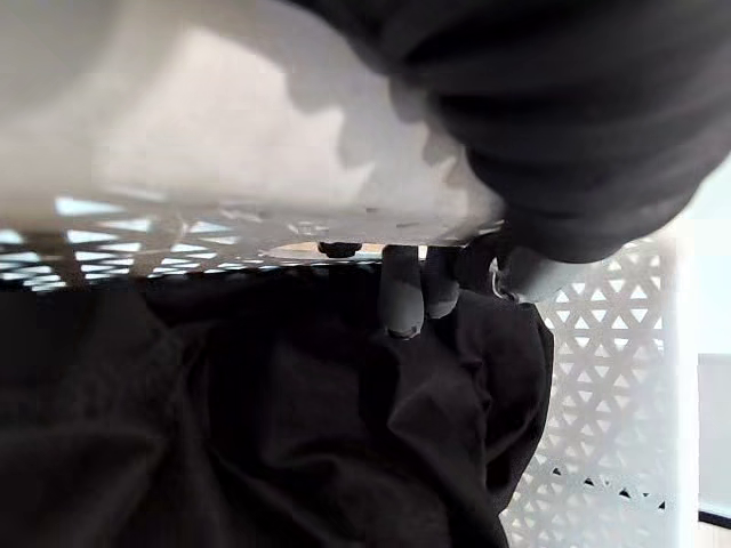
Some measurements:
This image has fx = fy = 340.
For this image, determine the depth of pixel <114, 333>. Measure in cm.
11.2 cm.
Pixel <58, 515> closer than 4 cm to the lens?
No.
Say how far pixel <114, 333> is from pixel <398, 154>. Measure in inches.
4.3 in.
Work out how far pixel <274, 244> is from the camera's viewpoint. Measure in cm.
10.1 cm.
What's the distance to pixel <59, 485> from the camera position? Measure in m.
0.080 m.
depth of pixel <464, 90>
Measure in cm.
4.8 cm.
